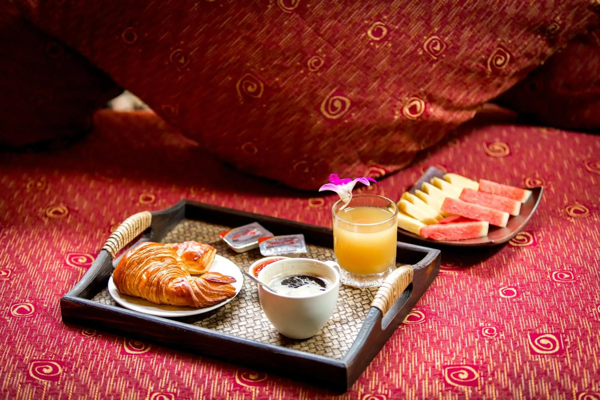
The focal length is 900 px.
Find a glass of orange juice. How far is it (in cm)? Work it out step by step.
Position in the image: (365, 238)
Edges: (363, 286), (367, 194)
Size in pixels = √((367 − 363)² + (286 − 194)²) = 92 px
Real size ≈ 11.7 cm
Depth = focal length × real size / size in pixels = 900 × 11.7 / 92 = 114.5 cm
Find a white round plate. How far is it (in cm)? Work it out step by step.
Position in the image: (180, 309)
Edges: (119, 303), (242, 278)
Size in pixels = √((242 − 119)² + (303 − 278)²) = 126 px
Real size ≈ 15.3 cm
Depth = focal length × real size / size in pixels = 900 × 15.3 / 126 = 109.3 cm
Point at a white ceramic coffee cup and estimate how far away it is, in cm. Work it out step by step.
Position in the image: (299, 307)
Edges: (278, 330), (326, 261)
Size in pixels = √((326 − 278)² + (330 − 261)²) = 84 px
Real size ≈ 9.6 cm
Depth = focal length × real size / size in pixels = 900 × 9.6 / 84 = 102.9 cm
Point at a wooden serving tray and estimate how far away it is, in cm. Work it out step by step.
Position in the image: (243, 311)
Edges: (81, 278), (402, 317)
Size in pixels = √((402 − 81)² + (317 − 278)²) = 323 px
Real size ≈ 38.7 cm
Depth = focal length × real size / size in pixels = 900 × 38.7 / 323 = 107.8 cm
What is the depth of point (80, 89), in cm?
152.2
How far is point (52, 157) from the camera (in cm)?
156.4
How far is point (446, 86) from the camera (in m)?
1.39
